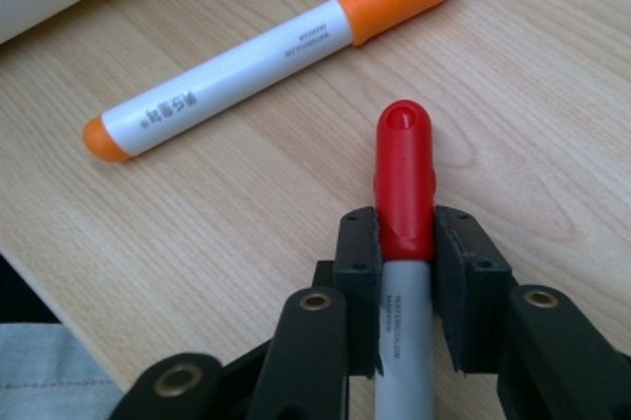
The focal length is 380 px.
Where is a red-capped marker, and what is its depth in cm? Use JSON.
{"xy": [404, 177], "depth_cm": 9.0}
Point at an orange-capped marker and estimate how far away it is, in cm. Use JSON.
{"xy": [162, 112], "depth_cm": 11.5}
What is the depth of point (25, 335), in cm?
11.5
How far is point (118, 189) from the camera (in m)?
0.122
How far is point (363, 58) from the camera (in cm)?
13.0
